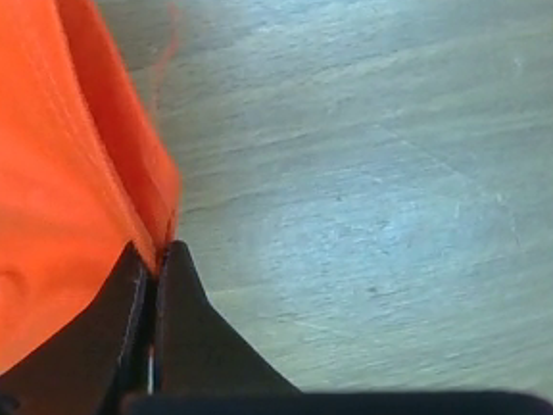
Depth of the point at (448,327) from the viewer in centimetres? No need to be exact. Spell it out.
Twenty-four centimetres

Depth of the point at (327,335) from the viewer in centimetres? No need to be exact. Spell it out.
Twenty-four centimetres

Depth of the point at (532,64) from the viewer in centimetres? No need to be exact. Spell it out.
Twenty-two centimetres

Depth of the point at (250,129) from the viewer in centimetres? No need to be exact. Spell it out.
Twenty-two centimetres

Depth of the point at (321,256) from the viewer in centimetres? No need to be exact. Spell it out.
Twenty-three centimetres

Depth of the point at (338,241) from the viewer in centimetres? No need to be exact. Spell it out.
Twenty-three centimetres

